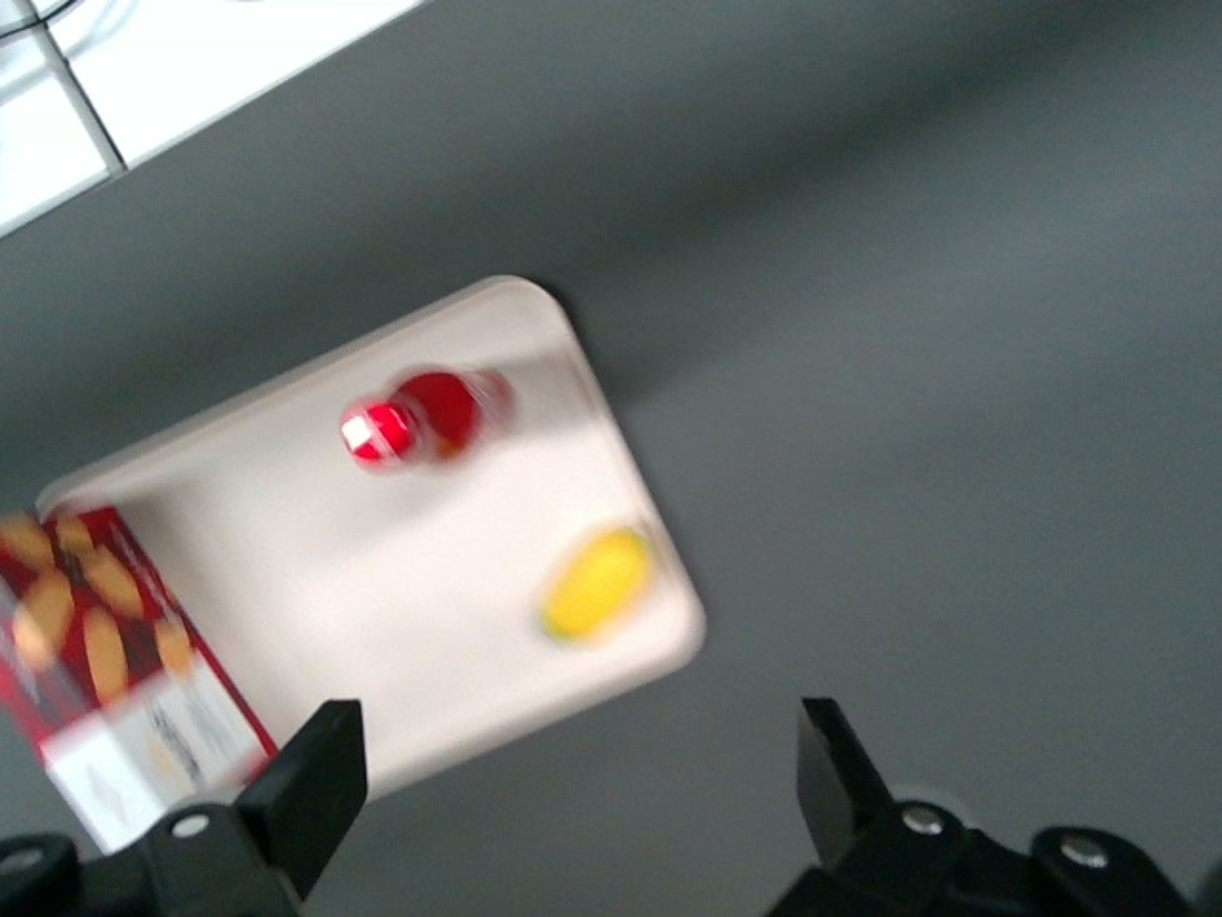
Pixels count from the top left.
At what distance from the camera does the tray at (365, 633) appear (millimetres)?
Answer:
Roughly 489 millimetres.
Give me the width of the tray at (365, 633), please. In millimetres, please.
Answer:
Probably around 307 millimetres.
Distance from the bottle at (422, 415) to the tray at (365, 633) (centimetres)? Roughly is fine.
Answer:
Close to 23 centimetres.
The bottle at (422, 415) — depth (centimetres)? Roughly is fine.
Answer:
I'd estimate 33 centimetres.
